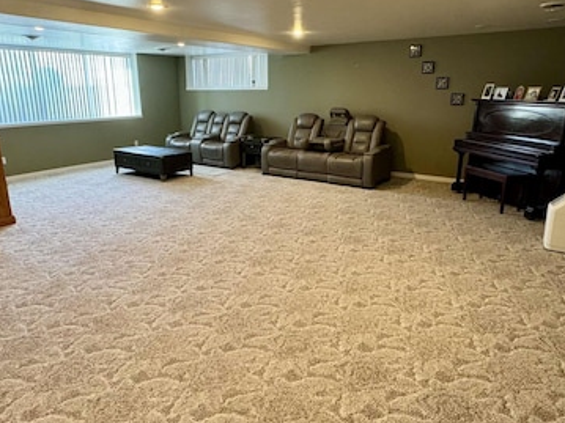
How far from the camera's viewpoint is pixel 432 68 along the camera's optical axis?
20.2 feet

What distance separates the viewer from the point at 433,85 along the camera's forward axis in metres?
6.23

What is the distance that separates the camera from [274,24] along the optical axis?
16.1 ft

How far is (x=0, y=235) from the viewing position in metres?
4.30

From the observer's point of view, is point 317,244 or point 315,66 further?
point 315,66

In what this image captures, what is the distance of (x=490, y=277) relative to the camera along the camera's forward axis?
332cm

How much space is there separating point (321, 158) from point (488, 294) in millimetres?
3845

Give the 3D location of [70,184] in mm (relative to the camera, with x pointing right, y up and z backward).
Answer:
(-3430, 443, -6386)

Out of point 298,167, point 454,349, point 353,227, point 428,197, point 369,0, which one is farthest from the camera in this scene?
point 298,167

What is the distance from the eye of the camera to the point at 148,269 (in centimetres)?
347

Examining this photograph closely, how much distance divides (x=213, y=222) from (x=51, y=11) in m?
2.66

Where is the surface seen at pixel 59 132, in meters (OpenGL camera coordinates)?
(-4.06, 1.44, -7.15)

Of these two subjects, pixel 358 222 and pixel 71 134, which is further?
pixel 71 134

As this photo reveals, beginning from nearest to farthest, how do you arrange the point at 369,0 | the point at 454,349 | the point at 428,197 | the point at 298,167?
the point at 454,349 < the point at 369,0 < the point at 428,197 < the point at 298,167

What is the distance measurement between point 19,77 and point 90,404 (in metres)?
6.53

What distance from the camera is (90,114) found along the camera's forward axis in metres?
7.68

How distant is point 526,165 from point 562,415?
3.48 metres

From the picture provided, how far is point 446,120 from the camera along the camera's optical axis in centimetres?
623

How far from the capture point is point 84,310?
9.39ft

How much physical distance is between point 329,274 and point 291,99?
5066 millimetres

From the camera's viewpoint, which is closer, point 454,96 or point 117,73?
point 454,96

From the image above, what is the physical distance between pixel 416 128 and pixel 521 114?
5.94 feet

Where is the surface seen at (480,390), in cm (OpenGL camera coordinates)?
(101, -92, -213)
